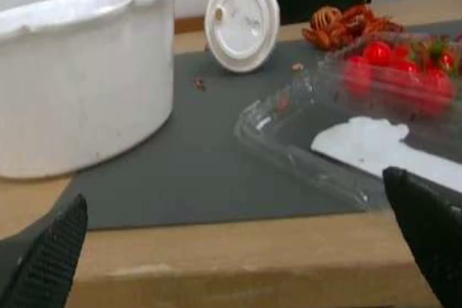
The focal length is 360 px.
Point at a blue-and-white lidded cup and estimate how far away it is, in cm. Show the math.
Pixel: (242, 22)
Opposite edges: (204, 22), (279, 22)
Apparent size = 279 - 204 = 75 px
True size ≈ 8.8 cm
Depth = focal length · true size / apparent size = 360 · 8.8 / 75 = 42.2 cm
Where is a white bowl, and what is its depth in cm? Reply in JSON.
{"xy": [55, 77], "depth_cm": 24.5}
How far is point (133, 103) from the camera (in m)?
0.29
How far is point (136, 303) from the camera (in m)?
0.19
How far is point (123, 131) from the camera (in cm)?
29.1
